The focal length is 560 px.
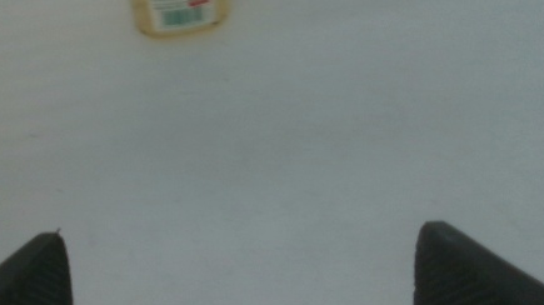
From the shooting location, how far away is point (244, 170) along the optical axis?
0.969 ft

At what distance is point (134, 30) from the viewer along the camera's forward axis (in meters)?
0.35

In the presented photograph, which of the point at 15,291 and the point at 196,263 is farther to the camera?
the point at 196,263

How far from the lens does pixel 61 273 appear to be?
0.360 feet

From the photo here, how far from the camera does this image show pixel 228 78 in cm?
32.9

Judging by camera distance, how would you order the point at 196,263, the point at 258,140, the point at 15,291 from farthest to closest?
the point at 258,140 → the point at 196,263 → the point at 15,291

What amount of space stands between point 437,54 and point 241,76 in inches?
4.59

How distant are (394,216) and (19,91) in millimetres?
219

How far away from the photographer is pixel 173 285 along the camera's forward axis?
0.26 meters

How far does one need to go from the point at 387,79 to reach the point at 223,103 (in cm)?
9.6

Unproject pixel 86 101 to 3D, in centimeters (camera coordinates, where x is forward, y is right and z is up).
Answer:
(31.6, -10.6, 2.9)

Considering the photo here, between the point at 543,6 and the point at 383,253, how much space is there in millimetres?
203

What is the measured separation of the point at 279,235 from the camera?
0.28 meters

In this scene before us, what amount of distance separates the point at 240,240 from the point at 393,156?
0.09 meters

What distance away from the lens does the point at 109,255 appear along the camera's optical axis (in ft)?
0.88

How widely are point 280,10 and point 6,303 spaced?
0.983 feet

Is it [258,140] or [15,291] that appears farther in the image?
[258,140]

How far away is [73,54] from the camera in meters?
0.34

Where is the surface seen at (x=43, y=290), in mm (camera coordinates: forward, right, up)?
(100, -41, -25)

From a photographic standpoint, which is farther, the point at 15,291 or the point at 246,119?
the point at 246,119

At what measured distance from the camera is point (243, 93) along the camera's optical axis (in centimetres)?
32.3

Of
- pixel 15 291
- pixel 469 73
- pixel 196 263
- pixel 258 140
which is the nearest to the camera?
pixel 15 291

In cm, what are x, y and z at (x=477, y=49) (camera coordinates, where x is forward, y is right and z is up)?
(34.5, 12.1, 6.2)
